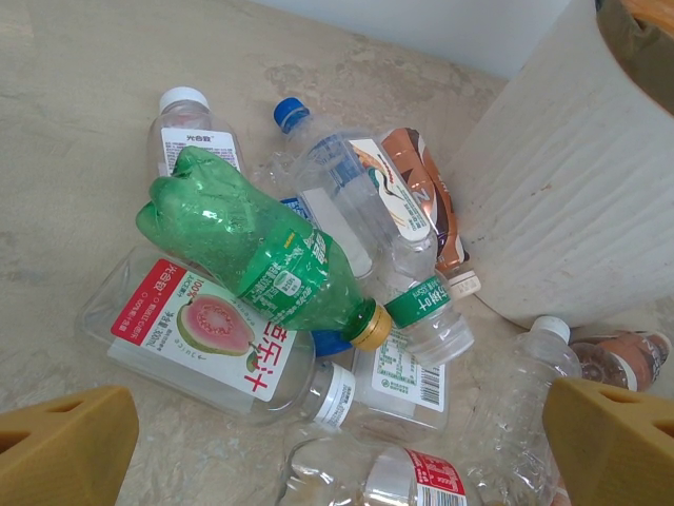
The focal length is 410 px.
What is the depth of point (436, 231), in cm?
35.8
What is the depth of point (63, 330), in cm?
24.2
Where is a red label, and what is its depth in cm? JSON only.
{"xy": [132, 326], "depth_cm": 21.5}
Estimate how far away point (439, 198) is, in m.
0.36
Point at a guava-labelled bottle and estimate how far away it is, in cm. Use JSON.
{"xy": [185, 121], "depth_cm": 31.1}
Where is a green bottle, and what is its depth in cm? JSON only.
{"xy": [206, 216], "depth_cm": 21.2}
